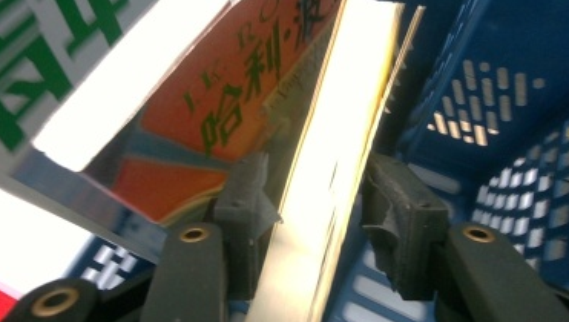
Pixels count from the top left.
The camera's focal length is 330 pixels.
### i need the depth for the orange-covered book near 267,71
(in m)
0.126 metres

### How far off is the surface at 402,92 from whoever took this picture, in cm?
26.2 centimetres

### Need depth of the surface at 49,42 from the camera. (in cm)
12.8 centimetres

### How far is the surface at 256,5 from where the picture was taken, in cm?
10.1 centimetres

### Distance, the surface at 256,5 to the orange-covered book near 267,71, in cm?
2.8 centimetres

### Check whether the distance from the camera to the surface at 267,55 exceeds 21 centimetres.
no

